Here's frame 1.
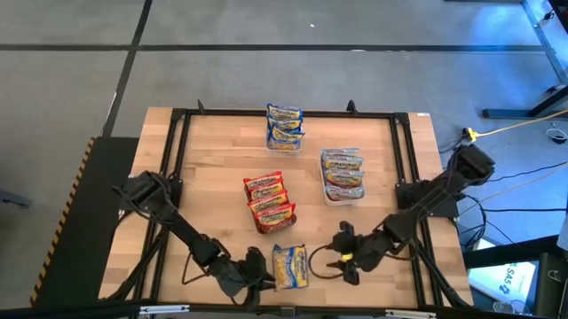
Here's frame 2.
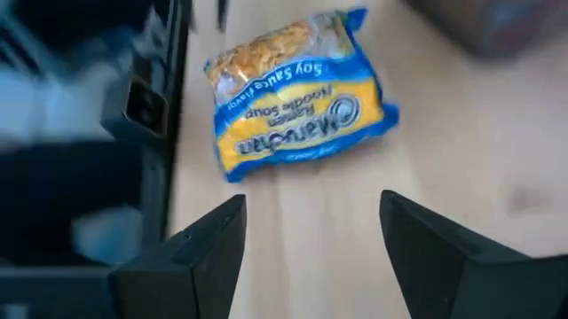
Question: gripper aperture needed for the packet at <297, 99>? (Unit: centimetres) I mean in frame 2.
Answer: ~11 cm

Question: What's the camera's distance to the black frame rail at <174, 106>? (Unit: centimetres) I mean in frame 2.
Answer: ~28 cm

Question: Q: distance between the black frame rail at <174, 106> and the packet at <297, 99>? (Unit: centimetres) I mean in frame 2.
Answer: ~15 cm

